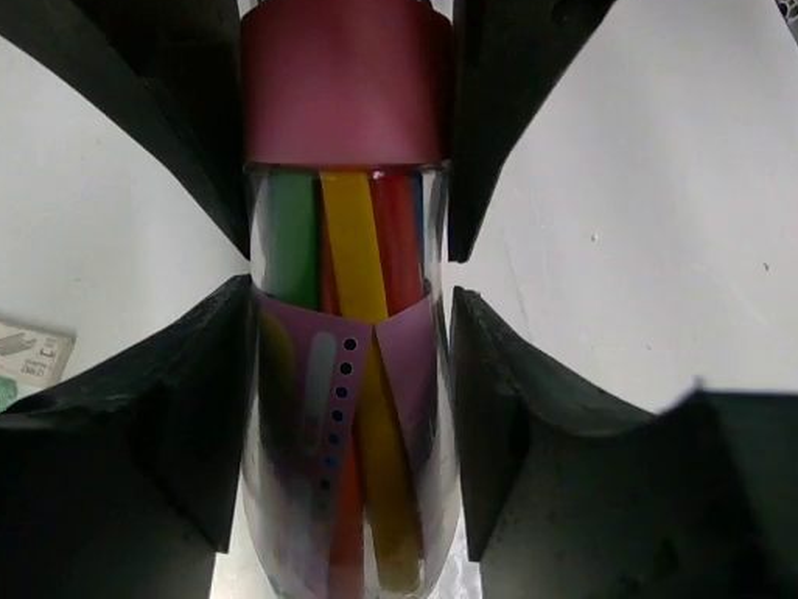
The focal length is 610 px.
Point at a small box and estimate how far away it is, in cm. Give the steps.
Pixel: (28, 357)
Edge pixels: (9, 377), (21, 328)
Span in the image = √((21 − 9)² + (377 − 328)²) = 50 px
Actual span ≈ 2.9 cm
Depth = focal length × actual span / span in the image = 610 × 2.9 / 50 = 35.4 cm
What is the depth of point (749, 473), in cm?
3.3
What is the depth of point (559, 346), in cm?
43.7
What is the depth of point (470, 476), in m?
0.11
